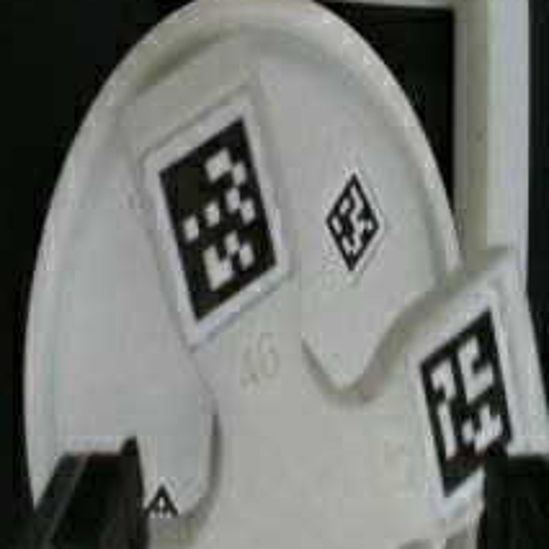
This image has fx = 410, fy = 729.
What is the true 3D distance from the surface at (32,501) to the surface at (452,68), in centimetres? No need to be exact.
24
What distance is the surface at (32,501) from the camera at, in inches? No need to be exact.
8
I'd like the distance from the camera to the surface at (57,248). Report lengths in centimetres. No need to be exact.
18
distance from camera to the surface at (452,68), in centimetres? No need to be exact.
21
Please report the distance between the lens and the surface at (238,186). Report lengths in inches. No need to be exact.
4
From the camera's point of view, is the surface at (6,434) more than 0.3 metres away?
No.
